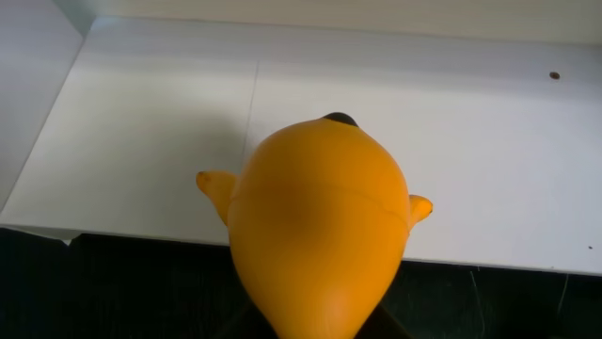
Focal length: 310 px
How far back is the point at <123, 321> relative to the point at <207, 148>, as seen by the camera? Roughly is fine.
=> roughly 3 cm
